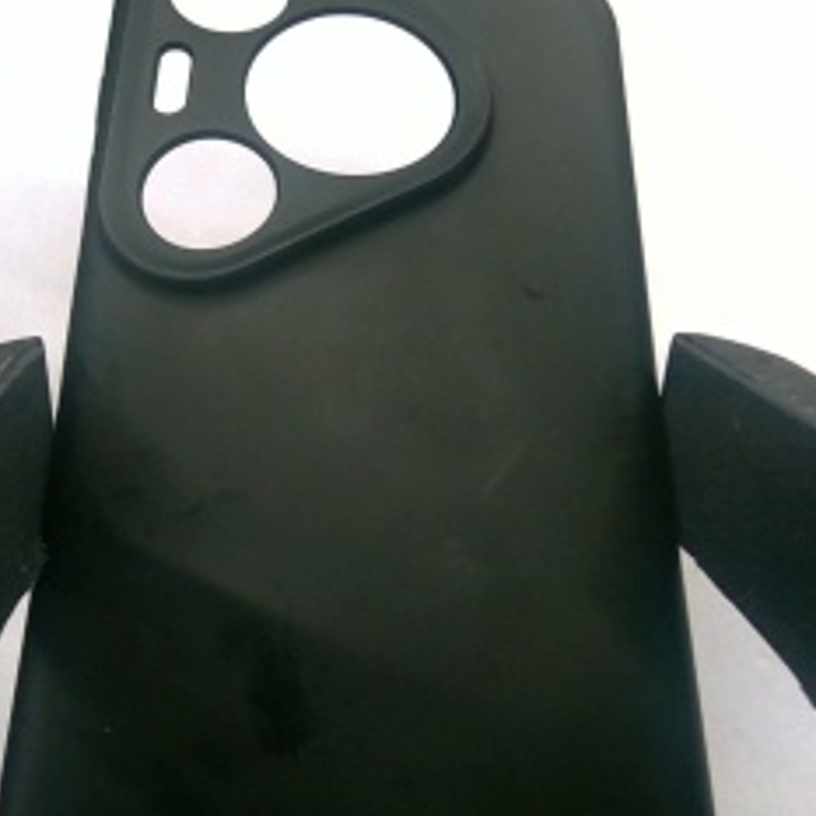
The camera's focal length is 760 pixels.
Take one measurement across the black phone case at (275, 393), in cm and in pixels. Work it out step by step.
True span ≈ 7.6 cm
Edge pixels: (64, 393), (656, 393)
Span in pixels = 656 - 64 = 592 px
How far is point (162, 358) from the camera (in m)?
0.10
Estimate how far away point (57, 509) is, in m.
0.10
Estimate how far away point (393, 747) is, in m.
0.08
